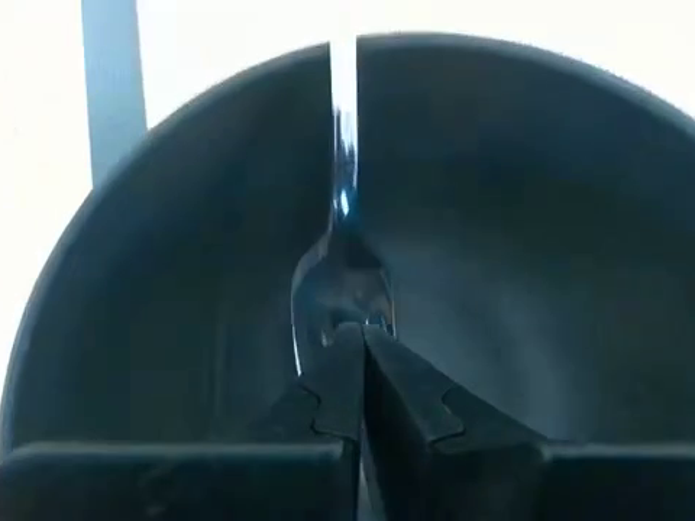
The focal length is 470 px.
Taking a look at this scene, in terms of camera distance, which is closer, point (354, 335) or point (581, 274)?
point (354, 335)

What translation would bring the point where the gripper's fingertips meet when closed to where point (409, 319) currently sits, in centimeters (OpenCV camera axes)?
(1.5, -0.1, 3.7)

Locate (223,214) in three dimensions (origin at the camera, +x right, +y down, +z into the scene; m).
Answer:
(-0.032, -0.012, 0.118)

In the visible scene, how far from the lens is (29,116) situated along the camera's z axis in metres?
0.181

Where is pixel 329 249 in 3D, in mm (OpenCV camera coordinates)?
(-6, -3, 139)

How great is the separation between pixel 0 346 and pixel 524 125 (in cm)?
19.1

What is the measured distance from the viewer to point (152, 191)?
102 mm

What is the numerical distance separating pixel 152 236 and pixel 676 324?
0.124 m

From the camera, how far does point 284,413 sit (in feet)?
0.210

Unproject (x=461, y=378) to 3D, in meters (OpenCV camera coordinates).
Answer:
(0.034, 0.036, 0.146)

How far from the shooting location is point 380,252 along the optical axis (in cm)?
14.1

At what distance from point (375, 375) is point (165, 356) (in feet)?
0.221

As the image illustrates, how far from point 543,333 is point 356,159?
73 mm

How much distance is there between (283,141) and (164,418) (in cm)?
8.0

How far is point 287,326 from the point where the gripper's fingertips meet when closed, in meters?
0.042

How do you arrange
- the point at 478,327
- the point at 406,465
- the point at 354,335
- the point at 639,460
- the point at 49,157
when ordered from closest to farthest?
the point at 639,460 < the point at 406,465 < the point at 354,335 < the point at 478,327 < the point at 49,157

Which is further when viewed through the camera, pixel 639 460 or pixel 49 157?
pixel 49 157

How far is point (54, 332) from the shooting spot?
0.096 metres

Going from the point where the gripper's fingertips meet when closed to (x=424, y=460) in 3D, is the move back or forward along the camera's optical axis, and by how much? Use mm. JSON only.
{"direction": "back", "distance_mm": 48}

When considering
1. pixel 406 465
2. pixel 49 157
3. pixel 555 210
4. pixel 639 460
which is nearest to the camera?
pixel 639 460

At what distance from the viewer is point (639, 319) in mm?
120

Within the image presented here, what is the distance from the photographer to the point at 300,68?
9.6 cm

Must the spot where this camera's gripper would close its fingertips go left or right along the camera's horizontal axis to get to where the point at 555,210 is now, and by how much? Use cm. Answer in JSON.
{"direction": "right", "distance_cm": 4.8}

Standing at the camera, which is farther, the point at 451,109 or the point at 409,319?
the point at 409,319

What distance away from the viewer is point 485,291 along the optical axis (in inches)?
5.56

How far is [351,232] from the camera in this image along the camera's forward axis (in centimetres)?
13.7

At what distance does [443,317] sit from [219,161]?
81mm
